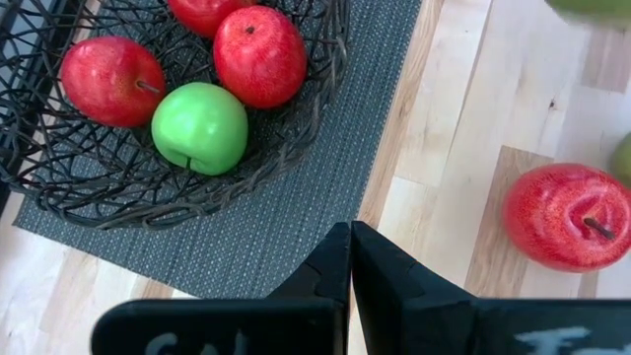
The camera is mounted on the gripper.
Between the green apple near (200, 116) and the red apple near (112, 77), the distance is 3.8 inches.
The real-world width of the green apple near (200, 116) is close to 2.9 inches.
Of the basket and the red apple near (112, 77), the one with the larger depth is the basket.
